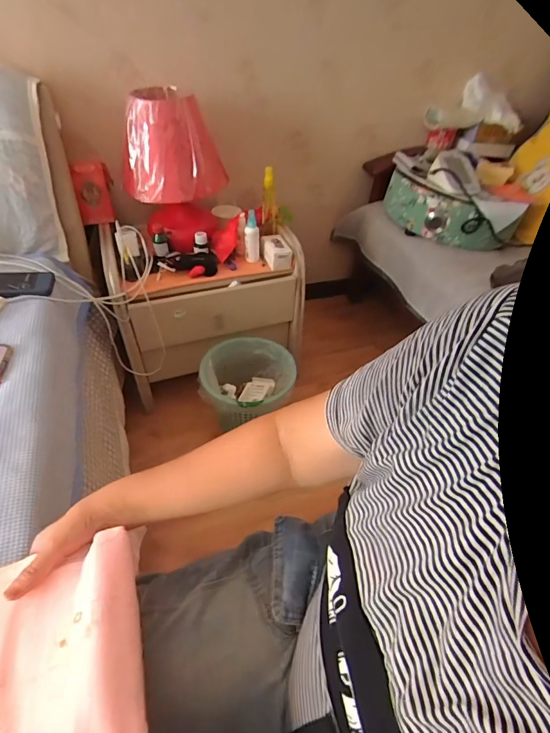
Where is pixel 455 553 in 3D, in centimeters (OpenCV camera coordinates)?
(11.2, 11.6, 24.5)

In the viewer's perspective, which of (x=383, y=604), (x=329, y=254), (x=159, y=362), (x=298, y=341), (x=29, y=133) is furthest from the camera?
(x=329, y=254)

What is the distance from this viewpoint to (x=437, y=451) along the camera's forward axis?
267 millimetres

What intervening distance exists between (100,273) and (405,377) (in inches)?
40.93

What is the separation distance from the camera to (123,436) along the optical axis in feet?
3.101

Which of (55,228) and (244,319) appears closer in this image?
(55,228)

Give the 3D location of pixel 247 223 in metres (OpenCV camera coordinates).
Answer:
(-0.076, -0.388, 1.072)

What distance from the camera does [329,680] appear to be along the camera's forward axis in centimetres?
32.9

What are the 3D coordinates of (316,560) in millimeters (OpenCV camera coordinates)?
(49, 228, 465)

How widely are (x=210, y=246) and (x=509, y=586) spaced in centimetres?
106.5

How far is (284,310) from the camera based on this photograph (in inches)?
45.06

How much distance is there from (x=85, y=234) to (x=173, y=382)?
1.608 ft

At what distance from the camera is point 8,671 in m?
0.353

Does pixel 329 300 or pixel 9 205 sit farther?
pixel 329 300

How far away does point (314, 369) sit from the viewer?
1365mm

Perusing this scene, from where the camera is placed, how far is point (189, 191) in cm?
97.0

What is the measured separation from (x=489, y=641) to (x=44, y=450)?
56.9cm

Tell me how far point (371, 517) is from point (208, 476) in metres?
0.209

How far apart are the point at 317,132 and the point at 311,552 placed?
1355mm

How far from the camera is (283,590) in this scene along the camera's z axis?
0.447 metres

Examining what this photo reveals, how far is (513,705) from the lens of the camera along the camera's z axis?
0.663 feet

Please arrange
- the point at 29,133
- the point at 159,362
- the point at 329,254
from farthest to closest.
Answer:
the point at 329,254 → the point at 159,362 → the point at 29,133

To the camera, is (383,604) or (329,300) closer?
(383,604)
